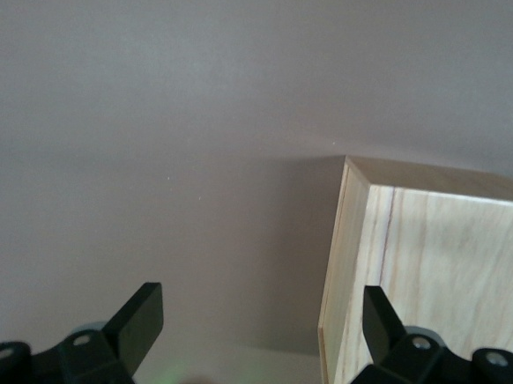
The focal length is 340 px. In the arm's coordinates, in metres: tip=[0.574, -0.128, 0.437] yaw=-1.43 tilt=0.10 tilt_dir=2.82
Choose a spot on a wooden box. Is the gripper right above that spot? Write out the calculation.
Wooden box: at (461, 247)
Going straight down, the gripper lands at: (290, 166)
Gap right in the image ≈ 0.206 m
Gap up in the image ≈ -0.066 m
Image right, in the arm's axes = (cos(yaw), sin(yaw)) = (cos(-1.43), sin(-1.43)) = (0.140, -0.990)
Image up, in the arm's axes = (-sin(yaw), cos(yaw)) = (0.990, 0.140)
Move = gap right × image right + gap up × image up = 0.206 × (0.140, -0.990) + (-0.066) × (0.990, 0.140) = (-0.037, -0.213) m
Target = tip + move = (0.574, -0.128) + (-0.037, -0.213) = (0.537, -0.341) m
Distance to move = √((-0.037)² + (-0.213)²) = 0.216 m
Lined up (within 0.02 m)? 0.216 ≥ 0.02, so no
